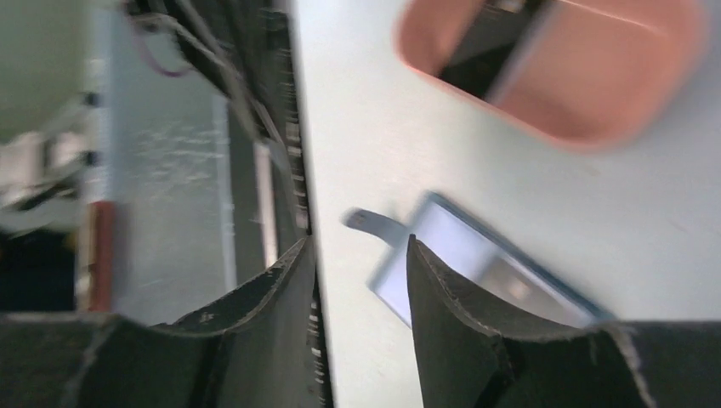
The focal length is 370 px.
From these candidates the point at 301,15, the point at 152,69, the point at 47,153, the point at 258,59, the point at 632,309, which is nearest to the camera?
the point at 258,59

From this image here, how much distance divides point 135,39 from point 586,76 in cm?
72.3

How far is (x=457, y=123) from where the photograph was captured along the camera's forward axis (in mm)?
304

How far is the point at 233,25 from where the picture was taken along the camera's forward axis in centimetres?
15.9

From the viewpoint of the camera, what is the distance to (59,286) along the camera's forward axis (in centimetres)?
87.4

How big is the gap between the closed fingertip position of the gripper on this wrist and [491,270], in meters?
0.154

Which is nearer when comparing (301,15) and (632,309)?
(632,309)

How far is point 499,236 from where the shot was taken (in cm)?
27.8

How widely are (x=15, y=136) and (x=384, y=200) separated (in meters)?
2.094

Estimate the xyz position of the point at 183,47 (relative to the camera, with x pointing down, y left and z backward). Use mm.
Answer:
(-82, 94, -189)

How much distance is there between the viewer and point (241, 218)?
1.450ft

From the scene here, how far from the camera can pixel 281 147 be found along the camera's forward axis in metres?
0.420

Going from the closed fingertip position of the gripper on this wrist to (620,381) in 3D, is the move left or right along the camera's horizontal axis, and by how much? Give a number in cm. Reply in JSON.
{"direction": "right", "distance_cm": 2.5}

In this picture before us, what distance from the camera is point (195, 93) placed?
1.716 ft

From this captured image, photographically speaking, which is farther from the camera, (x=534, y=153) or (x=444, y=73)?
(x=444, y=73)

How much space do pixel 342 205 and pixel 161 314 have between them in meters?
0.349

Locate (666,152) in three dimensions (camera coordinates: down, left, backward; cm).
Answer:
(-3.2, -18.9, -22.6)

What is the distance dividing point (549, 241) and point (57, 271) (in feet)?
3.613

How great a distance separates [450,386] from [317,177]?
0.320 meters

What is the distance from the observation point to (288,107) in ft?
1.372

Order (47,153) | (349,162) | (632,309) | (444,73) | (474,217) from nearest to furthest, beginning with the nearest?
1. (632,309)
2. (474,217)
3. (444,73)
4. (349,162)
5. (47,153)

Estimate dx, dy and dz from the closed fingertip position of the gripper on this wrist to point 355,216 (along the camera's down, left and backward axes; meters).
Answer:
(-0.007, 0.005, -0.162)

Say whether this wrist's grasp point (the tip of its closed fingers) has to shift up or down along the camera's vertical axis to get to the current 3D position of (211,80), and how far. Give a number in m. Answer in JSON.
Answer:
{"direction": "up", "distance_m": 0.082}

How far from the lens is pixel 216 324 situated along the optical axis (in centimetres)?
6.7

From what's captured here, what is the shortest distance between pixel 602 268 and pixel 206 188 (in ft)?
1.471

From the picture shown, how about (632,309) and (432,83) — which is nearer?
(632,309)

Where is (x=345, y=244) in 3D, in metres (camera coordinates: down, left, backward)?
(0.039, 0.018, -0.358)
